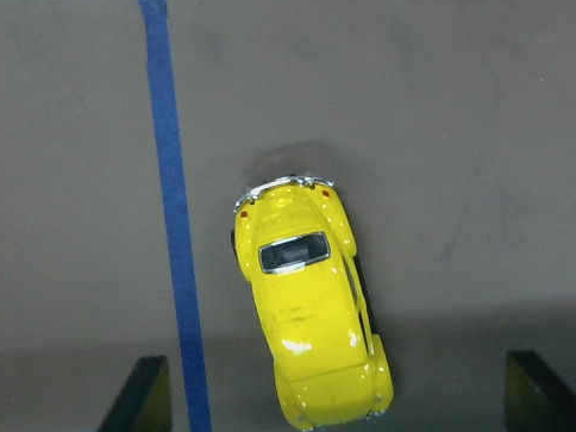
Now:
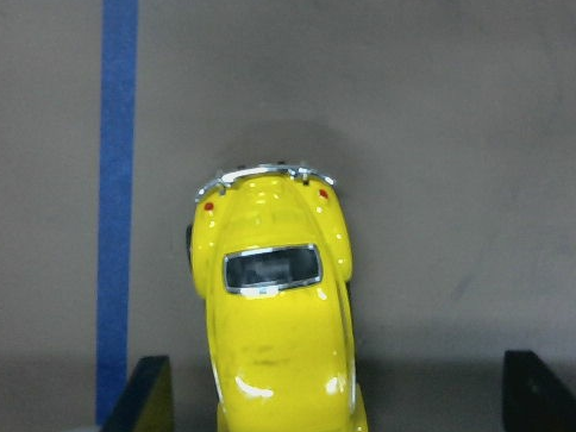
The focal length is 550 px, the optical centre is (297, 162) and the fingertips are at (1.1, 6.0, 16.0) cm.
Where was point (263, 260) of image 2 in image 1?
[287, 247]
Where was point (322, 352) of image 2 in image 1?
[337, 307]
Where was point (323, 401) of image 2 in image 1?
[343, 343]
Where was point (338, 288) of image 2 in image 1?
[345, 261]
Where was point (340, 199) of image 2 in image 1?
[340, 195]
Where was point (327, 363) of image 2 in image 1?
[342, 315]
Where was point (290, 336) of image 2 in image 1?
[312, 298]
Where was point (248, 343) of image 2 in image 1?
[283, 307]
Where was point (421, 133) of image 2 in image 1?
[396, 137]
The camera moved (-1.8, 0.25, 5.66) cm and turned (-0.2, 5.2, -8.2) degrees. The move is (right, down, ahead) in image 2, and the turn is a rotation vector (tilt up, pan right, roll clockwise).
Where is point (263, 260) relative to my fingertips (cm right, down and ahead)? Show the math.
Match in image 1: (287, 247)
Lens distortion: small
Without the rotation = (287, 247) rotated by (0.2, -5.2, 8.2) degrees = (225, 240)
Parallax in x = 225 - 263 = -38 px
Pixels from centre = 225 - 297 = -72 px
Depth = (focal length × move right - pixels from centre × move ahead) / parallax = (550 × (-1.8) - (-72) × 5.66) / (-38) = (-990 - (-407.52)) / (-38) = -582.48 / (-38) = 15.3 cm
Right of the camera = (x - centre x) × depth / focal length = (263 - 297) × 15.3 / 550 = -0.9 cm
Down from the camera = (y - centre y) × depth / focal length = (260 - 162) × 15.3 / 550 = 2.7 cm
From the fingertips = (right, down, depth) - fingertips = (-0.9, 2.7, 15.3) - (1.1, 6.0, 16.0) = (-2.0, -3.3, -0.7) cm
Would closing now pinch that exact spot? no
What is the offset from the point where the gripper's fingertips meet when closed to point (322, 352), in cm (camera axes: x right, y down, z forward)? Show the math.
Match in image 1: (337, 307)
Lens distortion: small
Without the rotation = (337, 307) rotated by (0.2, -5.2, 8.2) degrees = (266, 305)
Parallax in x = 266 - 322 = -56 px
Pixels from centre = 266 - 297 = -31 px
Depth = (focal length × move right - pixels from centre × move ahead) / parallax = (550 × (-1.8) - (-31) × 5.66) / (-56) = (-990 - (-175.46)) / (-56) = -814.54 / (-56) = 14.5 cm
Right of the camera = (x - centre x) × depth / focal length = (322 - 297) × 14.5 / 550 = 0.7 cm
Down from the camera = (y - centre y) × depth / focal length = (352 - 162) × 14.5 / 550 = 5.0 cm
From the fingertips = (right, down, depth) - fingertips = (0.7, 5.0, 14.5) - (1.1, 6.0, 16.0) = (-0.4, -1.0, -1.5) cm
Would closing now pinch that exact spot? maybe
